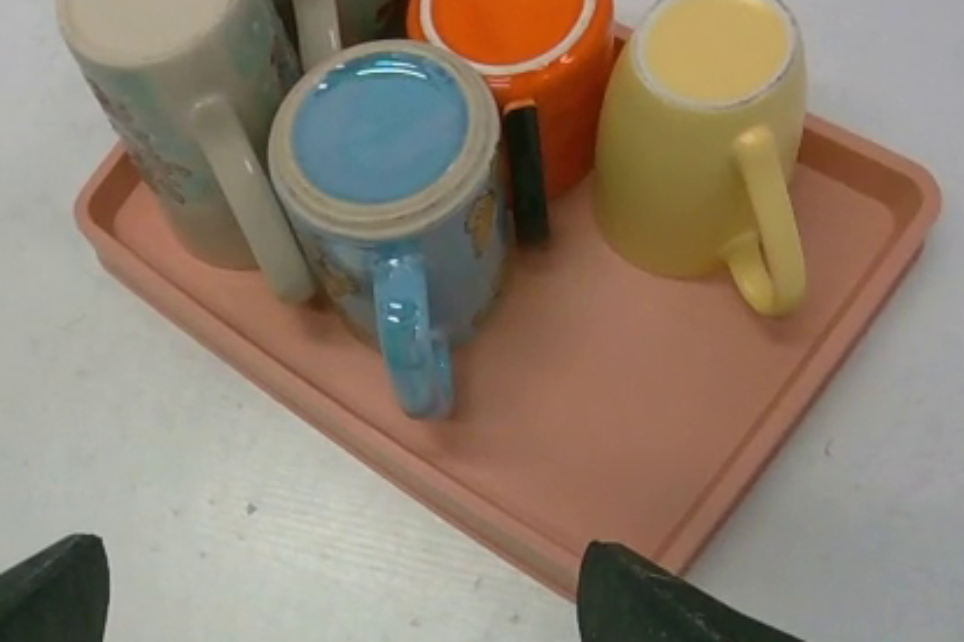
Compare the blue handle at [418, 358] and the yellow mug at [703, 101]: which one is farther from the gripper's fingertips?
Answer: the yellow mug
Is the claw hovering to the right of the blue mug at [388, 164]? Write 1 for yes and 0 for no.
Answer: 0
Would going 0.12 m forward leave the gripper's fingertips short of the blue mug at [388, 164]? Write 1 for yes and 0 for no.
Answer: 1
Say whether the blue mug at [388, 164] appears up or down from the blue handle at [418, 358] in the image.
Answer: up
